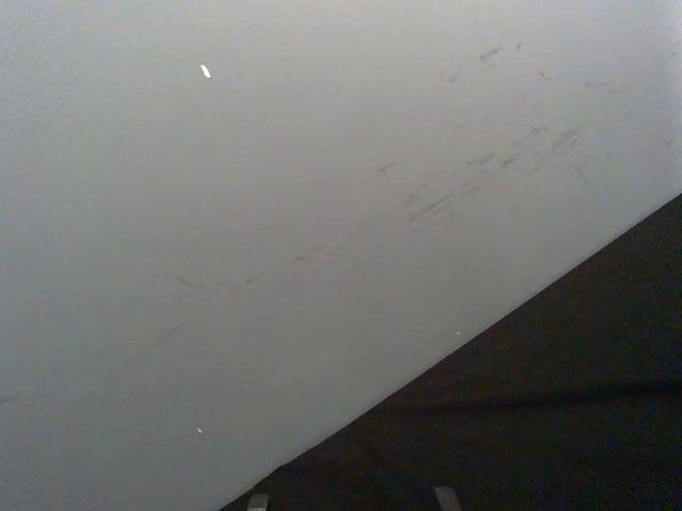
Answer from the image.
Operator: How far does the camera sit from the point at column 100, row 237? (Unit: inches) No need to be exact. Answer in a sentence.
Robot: The point at column 100, row 237 sits 13 in from the camera.
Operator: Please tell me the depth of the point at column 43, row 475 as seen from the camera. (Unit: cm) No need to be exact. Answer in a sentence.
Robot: The depth of the point at column 43, row 475 is 34 cm.
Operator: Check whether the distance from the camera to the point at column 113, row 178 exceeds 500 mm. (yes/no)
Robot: no
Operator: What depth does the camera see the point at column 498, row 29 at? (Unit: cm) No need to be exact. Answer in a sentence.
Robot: From the viewpoint of this photo, the point at column 498, row 29 is 41 cm away.
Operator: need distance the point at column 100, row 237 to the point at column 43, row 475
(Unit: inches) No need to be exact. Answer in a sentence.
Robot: The segment joining the point at column 100, row 237 and the point at column 43, row 475 has a length of 8 in.
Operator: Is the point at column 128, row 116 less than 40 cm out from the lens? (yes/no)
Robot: yes
